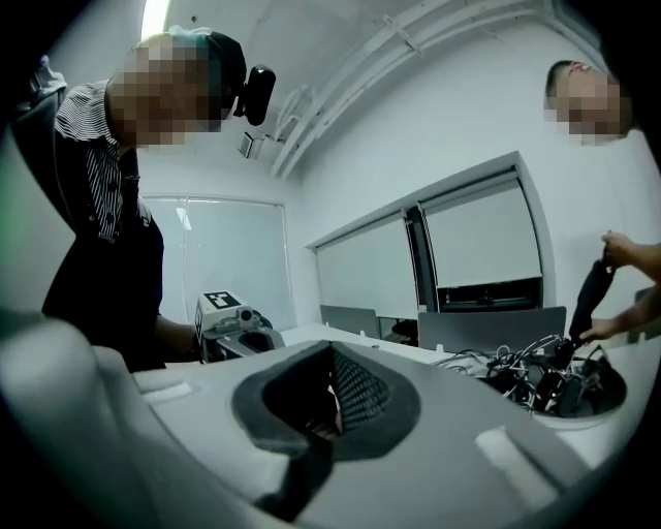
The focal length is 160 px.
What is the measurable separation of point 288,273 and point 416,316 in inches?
59.19

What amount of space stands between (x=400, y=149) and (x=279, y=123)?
151.9 centimetres

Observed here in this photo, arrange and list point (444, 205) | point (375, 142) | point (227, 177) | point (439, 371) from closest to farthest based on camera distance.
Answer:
point (439, 371)
point (444, 205)
point (375, 142)
point (227, 177)

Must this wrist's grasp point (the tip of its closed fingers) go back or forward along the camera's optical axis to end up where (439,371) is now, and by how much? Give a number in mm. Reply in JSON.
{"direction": "back", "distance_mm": 42}

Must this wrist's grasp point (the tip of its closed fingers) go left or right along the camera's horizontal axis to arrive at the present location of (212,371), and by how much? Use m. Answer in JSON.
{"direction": "left", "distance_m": 0.058}

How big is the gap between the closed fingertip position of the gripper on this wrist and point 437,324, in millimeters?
982

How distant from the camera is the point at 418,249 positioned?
3.622 feet

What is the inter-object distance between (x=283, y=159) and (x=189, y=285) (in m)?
1.81

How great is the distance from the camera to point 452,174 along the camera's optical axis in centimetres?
71.8

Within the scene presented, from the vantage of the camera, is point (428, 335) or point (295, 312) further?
point (295, 312)

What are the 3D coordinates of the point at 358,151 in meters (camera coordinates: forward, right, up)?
(1.309, 0.277, 1.072)

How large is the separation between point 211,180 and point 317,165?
1374mm

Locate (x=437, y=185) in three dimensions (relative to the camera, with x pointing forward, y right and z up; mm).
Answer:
(836, 699, 498)

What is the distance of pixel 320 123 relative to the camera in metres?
1.26

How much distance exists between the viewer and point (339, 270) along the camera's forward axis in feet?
5.88

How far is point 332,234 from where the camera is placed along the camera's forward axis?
5.595 feet

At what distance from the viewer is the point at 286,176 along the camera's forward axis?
2.01m

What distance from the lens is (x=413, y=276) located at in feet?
3.62

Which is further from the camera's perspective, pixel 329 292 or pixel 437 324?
pixel 329 292

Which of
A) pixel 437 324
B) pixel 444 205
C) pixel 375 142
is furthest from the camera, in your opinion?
pixel 375 142

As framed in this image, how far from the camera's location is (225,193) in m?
1.60

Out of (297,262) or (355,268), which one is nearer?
(355,268)

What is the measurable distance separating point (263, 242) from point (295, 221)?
541 mm

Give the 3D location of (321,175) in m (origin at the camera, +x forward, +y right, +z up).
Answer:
(1.805, -0.108, 1.091)

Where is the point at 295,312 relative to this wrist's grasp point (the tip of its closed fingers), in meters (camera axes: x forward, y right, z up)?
(1.790, -0.431, -0.594)

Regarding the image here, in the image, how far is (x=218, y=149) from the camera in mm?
1551

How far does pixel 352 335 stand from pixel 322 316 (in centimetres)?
51.9
